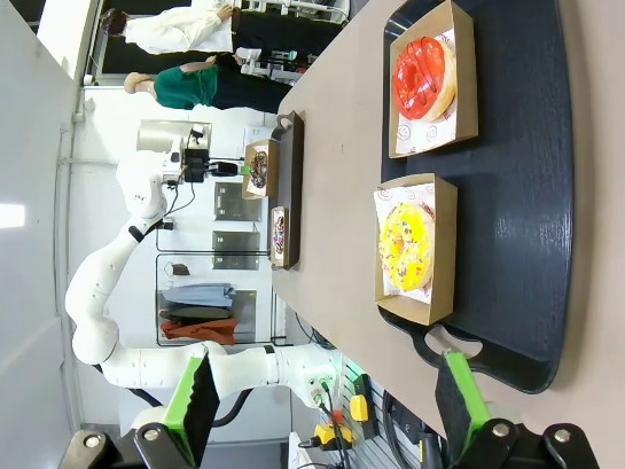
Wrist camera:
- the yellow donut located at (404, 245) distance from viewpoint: 41.8 centimetres
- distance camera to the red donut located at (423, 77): 37.8 centimetres
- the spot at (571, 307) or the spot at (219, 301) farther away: the spot at (219, 301)
